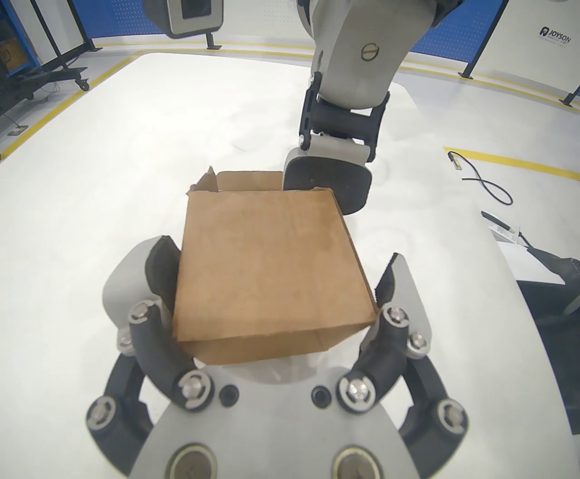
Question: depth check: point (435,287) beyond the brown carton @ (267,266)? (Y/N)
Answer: Y.

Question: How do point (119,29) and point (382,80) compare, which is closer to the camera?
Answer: Point (382,80).

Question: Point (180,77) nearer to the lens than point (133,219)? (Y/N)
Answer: N.

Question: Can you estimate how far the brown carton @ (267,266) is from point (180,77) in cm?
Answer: 47.9 centimetres.

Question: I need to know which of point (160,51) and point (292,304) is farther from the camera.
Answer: Point (160,51).

